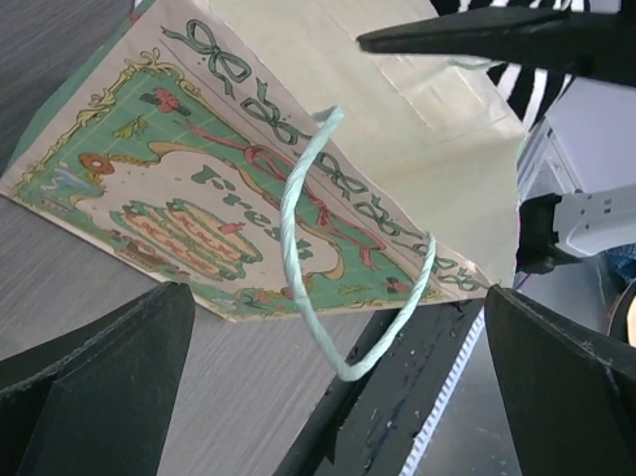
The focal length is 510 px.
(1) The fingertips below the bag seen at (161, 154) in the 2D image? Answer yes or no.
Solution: yes
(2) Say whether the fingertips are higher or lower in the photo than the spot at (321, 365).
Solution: higher
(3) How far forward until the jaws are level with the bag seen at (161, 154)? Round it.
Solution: ~9 cm
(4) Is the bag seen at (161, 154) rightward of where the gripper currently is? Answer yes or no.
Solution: no
